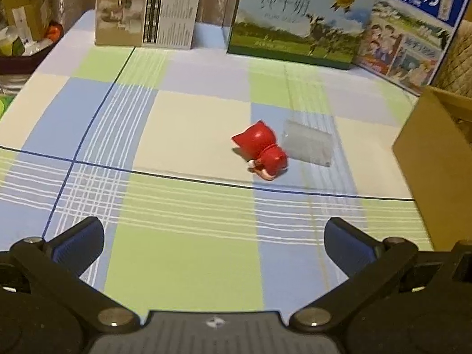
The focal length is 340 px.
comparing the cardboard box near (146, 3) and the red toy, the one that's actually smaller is the red toy.
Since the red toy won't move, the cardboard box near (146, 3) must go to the right in the image to meet it.
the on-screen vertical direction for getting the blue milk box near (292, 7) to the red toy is down
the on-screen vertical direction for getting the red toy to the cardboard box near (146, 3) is up
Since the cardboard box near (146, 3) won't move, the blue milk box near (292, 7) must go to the left in the image to meet it.
